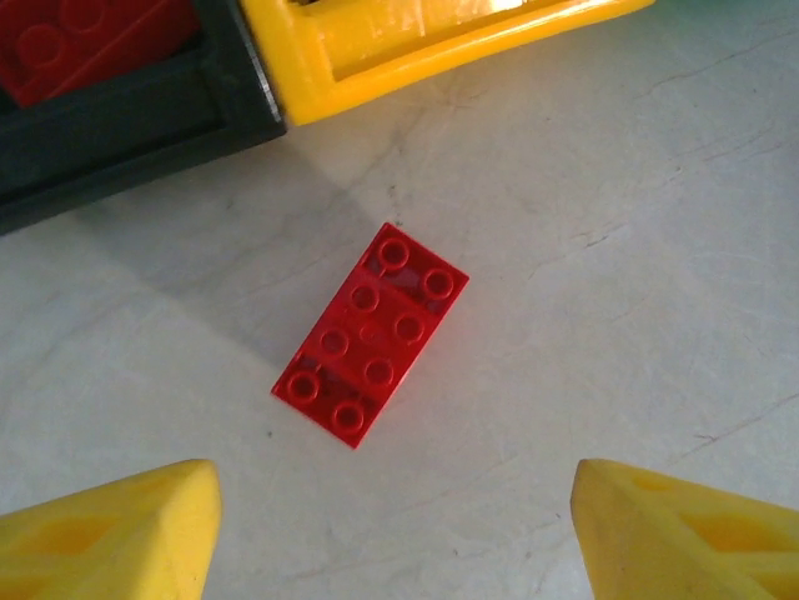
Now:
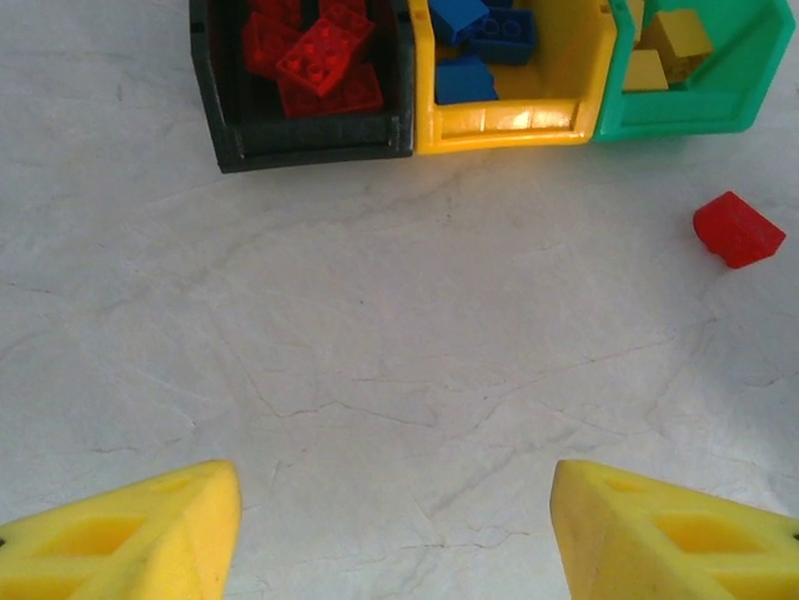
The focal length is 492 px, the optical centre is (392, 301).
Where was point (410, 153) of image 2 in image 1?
[279, 127]
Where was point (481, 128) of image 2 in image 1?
[419, 29]
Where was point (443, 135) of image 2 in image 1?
[337, 72]
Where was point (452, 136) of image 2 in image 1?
[358, 69]
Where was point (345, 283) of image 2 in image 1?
[230, 405]
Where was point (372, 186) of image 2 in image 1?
[239, 200]
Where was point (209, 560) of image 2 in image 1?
on the gripper
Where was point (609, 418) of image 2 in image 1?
hidden
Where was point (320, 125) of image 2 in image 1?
[51, 126]
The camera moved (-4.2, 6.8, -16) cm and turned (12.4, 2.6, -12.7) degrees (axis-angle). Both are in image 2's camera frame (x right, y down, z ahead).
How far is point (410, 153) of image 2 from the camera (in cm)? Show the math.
Match in image 1: (279, 127)
Lens distortion: small
Without the rotation = (279, 127) rotated by (-12.4, -2.6, 12.7) degrees = (290, 216)
Shift in x = 290 - 410 = -120 px
Pixels from centre = 290 - 392 = -102 px
Depth = (focal length · move right - pixels from centre · move ahead) / shift = (492 · (-4.2) - (-102) · (-16)) / (-120) = (-2066.4 - 1632) / (-120) = -3698.4 / (-120) = 30.8 cm
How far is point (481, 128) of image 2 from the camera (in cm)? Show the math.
Match in image 1: (419, 29)
Lens distortion: small
Without the rotation = (419, 29) rotated by (-12.4, -2.6, 12.7) degrees = (438, 164)
Shift in x = 438 - 481 = -43 px
Pixels from centre = 438 - 392 = 46 px
Depth = (focal length · move right - pixels from centre · move ahead) / shift = (492 · (-4.2) - 46 · (-16)) / (-43) = (-2066.4 - (-736)) / (-43) = -1330.4 / (-43) = 30.9 cm
